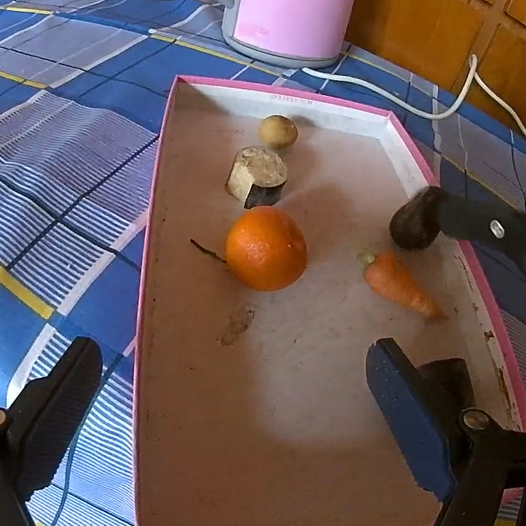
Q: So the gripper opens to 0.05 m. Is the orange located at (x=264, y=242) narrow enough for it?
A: yes
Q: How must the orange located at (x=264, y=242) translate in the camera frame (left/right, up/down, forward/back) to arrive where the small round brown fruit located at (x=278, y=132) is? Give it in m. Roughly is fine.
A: right 0.02 m, up 0.07 m, forward 0.09 m
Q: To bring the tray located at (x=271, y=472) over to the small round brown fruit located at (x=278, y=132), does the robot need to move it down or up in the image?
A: up
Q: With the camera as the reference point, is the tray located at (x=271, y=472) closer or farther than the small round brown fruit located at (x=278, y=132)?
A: closer
